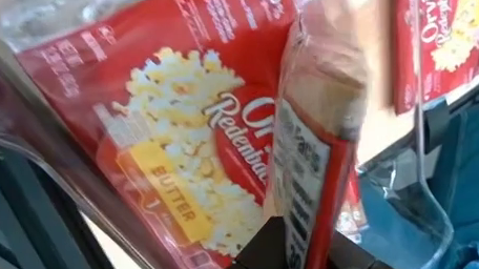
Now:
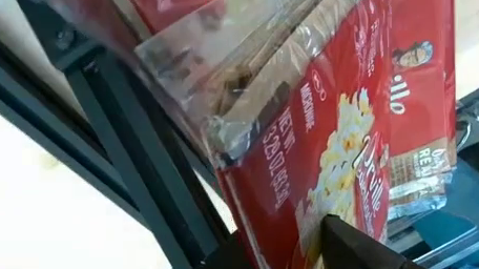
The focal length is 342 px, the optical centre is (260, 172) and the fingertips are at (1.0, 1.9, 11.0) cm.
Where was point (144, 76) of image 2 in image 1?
[47, 167]
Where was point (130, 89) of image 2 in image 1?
[34, 175]
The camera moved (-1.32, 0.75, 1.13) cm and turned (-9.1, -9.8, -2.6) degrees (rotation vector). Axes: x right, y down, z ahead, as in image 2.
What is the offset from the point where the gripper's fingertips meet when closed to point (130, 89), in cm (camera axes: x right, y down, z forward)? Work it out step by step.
Match in image 1: (34, 175)
Lens distortion: small
Without the rotation = (34, 175) rotated by (9.1, 9.8, 2.6) degrees = (109, 114)
Parallax in y = 114 - 89 = 25 px
Pixels from centre = 114 - 172 = -58 px
Depth = (focal length * move down - pixels from centre * move ahead) / parallax = (342 * 0.75 - (-58) * 1.13) / 25 = (256.5 - (-65.54)) / 25 = 322.04 / 25 = 12.9 cm
Right of the camera = (x - centre x) * depth / focal length = (130 - 260) * 12.9 / 342 = -4.9 cm
Down from the camera = (y - centre y) * depth / focal length = (89 - 172) * 12.9 / 342 = -3.1 cm
Offset = (right, down, depth) - fingertips = (-4.9, -3.1, 12.9) - (1.0, 1.9, 11.0) = (-5.9, -5.0, 1.9) cm
Would closing now pinch that exact spot? no
